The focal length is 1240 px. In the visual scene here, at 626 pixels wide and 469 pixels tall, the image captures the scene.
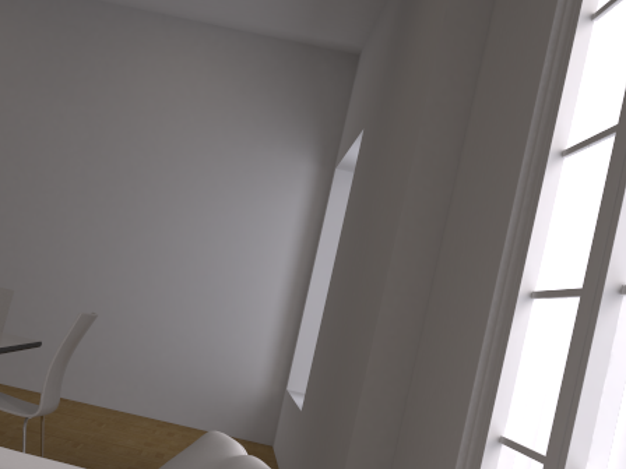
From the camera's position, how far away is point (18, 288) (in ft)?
35.1

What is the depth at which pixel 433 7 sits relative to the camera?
569 centimetres

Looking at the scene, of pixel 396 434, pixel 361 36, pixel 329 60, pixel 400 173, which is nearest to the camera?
pixel 396 434

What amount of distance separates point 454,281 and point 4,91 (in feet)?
23.5

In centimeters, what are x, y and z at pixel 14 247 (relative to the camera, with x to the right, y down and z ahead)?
(-262, 11, 1071)

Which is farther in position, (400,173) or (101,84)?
(101,84)

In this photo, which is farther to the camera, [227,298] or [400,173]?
[227,298]

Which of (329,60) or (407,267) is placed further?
(329,60)

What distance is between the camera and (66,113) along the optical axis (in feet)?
35.5

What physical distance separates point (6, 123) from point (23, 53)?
638mm

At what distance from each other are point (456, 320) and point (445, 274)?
0.49 m

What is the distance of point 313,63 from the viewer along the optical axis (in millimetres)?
10984

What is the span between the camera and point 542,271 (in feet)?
11.5

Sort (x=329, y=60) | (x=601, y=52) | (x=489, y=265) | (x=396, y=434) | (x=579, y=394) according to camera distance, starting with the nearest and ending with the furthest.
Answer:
(x=579, y=394) → (x=601, y=52) → (x=489, y=265) → (x=396, y=434) → (x=329, y=60)

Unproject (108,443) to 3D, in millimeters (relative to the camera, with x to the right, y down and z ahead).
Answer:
(-1398, 1432, 8358)

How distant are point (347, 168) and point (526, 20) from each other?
617 cm

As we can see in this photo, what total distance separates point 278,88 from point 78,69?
1.77 meters

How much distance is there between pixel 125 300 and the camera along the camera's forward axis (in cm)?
1075

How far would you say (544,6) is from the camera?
4.11 m

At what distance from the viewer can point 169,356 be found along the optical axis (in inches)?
423

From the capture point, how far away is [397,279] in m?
5.11

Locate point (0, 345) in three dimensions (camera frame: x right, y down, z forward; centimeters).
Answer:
(-129, 46, 501)

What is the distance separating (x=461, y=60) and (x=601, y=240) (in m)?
2.47
